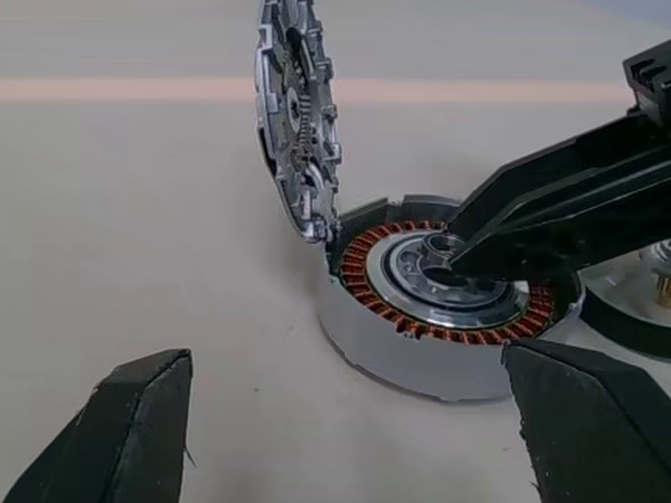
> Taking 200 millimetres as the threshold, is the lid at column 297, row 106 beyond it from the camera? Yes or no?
No
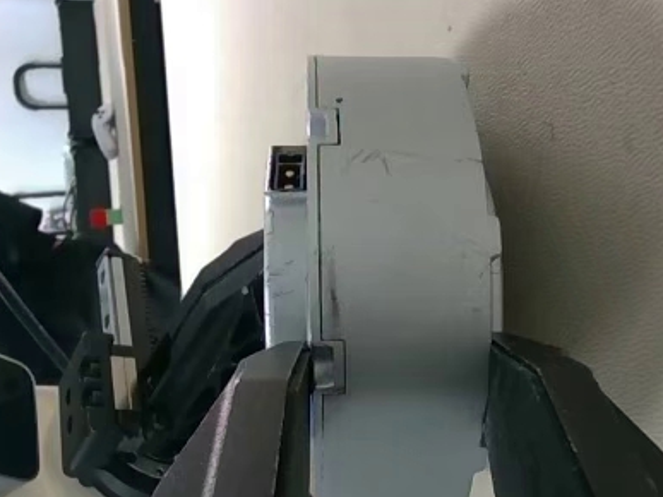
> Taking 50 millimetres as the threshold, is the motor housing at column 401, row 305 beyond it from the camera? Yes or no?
Yes
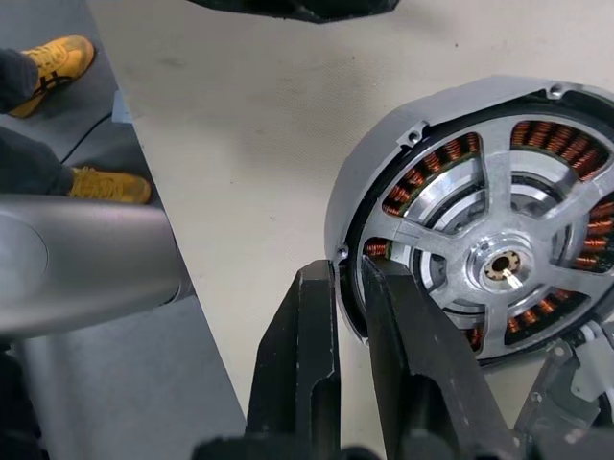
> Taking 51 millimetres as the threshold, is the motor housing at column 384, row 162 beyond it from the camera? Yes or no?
Yes
